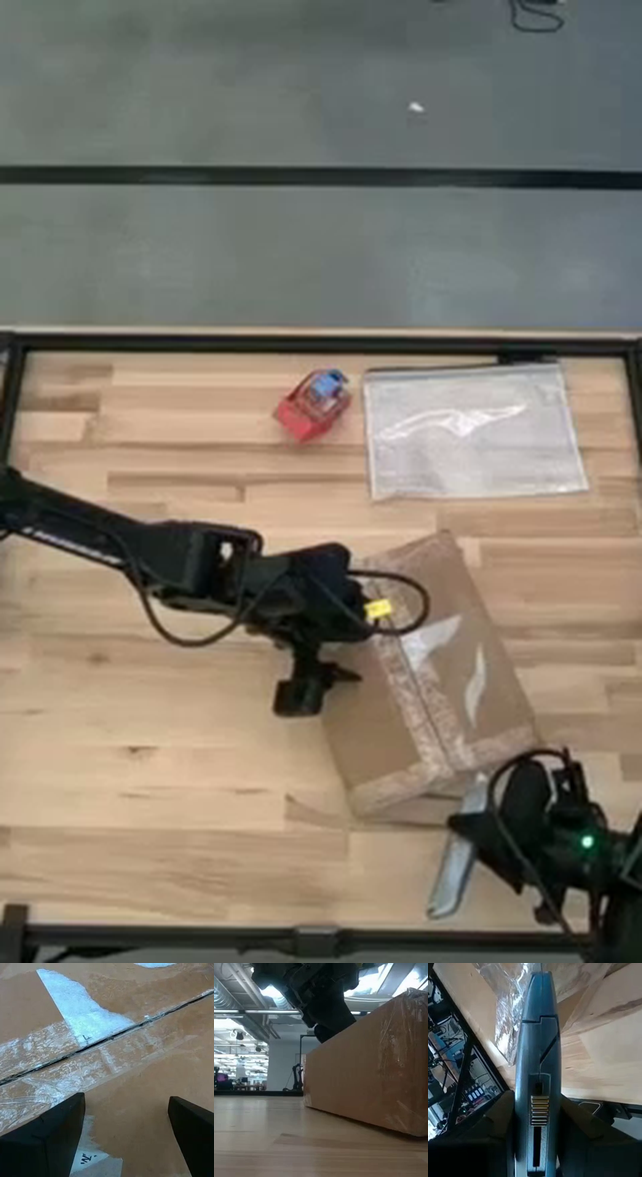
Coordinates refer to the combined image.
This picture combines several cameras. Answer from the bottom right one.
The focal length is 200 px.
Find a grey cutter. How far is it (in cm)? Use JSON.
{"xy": [533, 1061], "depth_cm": 7.6}
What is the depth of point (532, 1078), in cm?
7.6
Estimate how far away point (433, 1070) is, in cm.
219.5
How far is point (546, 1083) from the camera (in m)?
0.08
